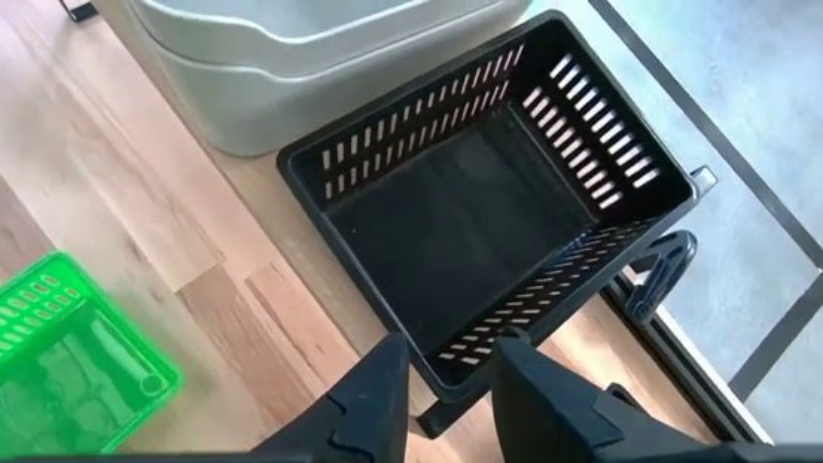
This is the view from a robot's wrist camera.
which closer to fingertip, the small green basket located at (48, 378) or the black basket located at (494, 185)

The black basket.

The white bin located at (253, 106) is the target. How far do I shift sideways and vertically to align in centimetres? A rough figure will do. Say it as you would aloud.

Left seven centimetres and up five centimetres.

Moving forward 20 centimetres along where it's aimed, does the hand stay short of the white bin located at (253, 106)? (Y/N)

N.

